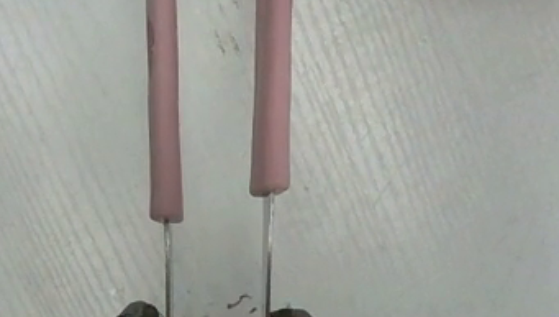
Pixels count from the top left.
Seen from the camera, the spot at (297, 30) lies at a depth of 23.2 cm.
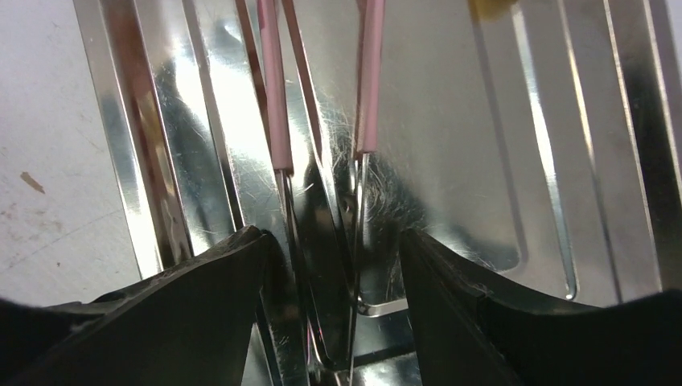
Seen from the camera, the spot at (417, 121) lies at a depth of 16.5 cm.
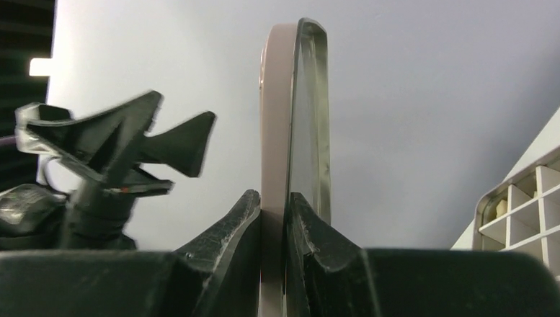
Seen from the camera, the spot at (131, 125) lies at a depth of 25.5 cm.
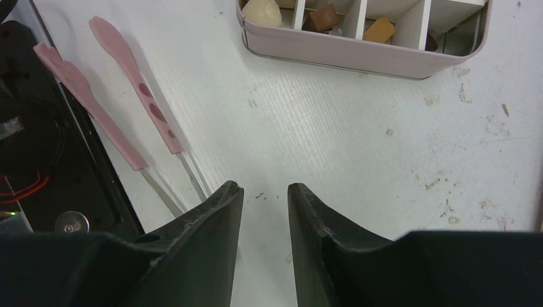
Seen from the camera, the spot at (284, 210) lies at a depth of 25.1 cm.
